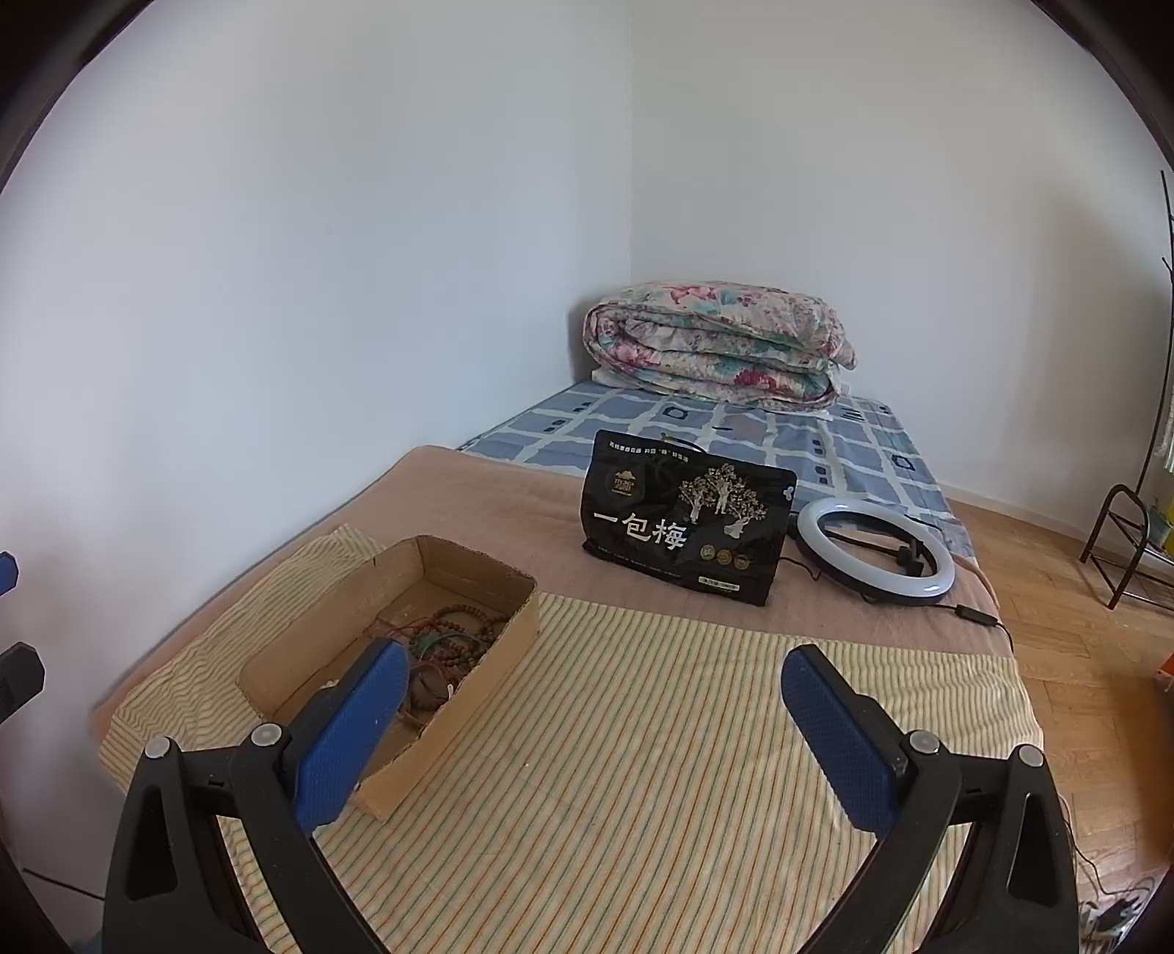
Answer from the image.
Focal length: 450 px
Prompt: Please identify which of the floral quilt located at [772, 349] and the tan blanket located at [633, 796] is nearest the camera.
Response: The tan blanket.

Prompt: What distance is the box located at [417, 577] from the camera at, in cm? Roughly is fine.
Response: 48 cm.

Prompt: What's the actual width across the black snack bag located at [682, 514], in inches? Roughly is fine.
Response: 6 in.

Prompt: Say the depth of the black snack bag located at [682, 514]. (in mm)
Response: 491 mm.

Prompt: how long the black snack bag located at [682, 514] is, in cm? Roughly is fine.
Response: 23 cm.

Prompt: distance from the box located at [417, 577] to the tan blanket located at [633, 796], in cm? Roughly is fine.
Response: 33 cm.

